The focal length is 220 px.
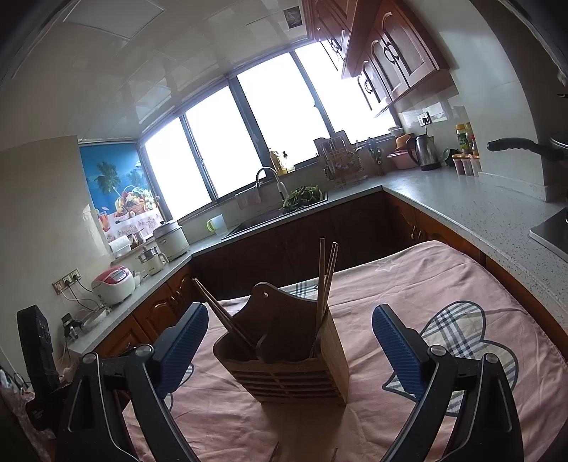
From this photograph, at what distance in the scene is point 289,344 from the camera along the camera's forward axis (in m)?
0.263

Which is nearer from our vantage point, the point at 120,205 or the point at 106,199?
the point at 106,199

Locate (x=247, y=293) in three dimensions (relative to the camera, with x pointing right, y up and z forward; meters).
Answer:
(-0.304, -0.373, 1.593)

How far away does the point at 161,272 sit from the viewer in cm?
142.3

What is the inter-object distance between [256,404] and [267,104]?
7.202 feet

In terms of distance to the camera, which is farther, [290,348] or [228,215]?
[228,215]

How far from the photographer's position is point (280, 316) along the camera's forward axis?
0.268m

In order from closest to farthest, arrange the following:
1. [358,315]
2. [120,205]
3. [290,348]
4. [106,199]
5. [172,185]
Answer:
[290,348]
[358,315]
[106,199]
[120,205]
[172,185]

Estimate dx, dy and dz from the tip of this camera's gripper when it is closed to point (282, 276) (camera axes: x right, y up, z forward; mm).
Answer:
(-46, -187, 1372)

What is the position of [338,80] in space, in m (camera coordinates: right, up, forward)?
(0.471, 1.531, 1.594)

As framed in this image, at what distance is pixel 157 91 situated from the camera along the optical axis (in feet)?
4.488

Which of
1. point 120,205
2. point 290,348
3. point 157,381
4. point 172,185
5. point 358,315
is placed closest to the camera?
point 157,381

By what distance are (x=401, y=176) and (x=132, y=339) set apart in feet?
5.973

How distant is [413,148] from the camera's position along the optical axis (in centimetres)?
114.1

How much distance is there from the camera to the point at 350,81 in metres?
1.502

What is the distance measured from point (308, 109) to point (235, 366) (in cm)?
207.1

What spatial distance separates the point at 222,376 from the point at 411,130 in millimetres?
2013

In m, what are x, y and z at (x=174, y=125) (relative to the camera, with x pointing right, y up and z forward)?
(-1.275, 1.328, 1.947)

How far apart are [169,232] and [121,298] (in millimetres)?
722

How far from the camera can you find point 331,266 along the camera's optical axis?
23.5 cm

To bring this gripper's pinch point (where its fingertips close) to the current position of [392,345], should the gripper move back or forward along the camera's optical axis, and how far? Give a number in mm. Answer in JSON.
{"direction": "back", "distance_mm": 43}

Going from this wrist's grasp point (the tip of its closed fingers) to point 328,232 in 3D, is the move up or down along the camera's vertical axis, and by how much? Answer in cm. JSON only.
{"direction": "up", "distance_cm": 10.4}

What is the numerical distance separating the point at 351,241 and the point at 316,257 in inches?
9.86

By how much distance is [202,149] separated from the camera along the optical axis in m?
2.030

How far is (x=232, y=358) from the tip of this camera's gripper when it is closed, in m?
0.192

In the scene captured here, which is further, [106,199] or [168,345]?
[106,199]

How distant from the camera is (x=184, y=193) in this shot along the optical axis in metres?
2.224
